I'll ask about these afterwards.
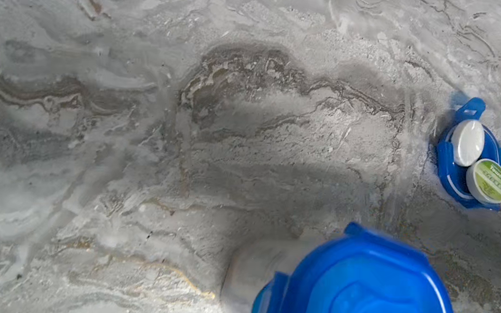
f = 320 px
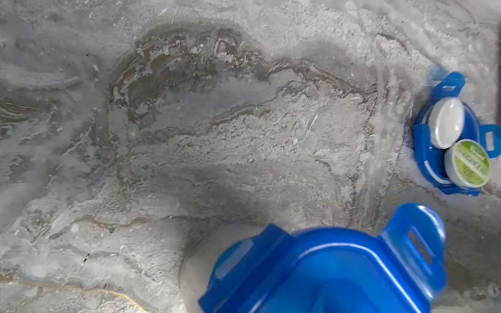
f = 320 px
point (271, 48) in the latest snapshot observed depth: 26.7 cm.
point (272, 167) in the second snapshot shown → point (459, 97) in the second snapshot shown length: 22.5 cm.
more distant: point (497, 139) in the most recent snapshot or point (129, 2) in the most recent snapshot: Point (497, 139) in the most recent snapshot.
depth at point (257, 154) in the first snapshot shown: 27.1 cm.
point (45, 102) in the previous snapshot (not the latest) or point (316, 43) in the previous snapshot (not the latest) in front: Point (45, 102) in the previous snapshot (not the latest).
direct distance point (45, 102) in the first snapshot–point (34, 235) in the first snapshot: 8.6 cm.
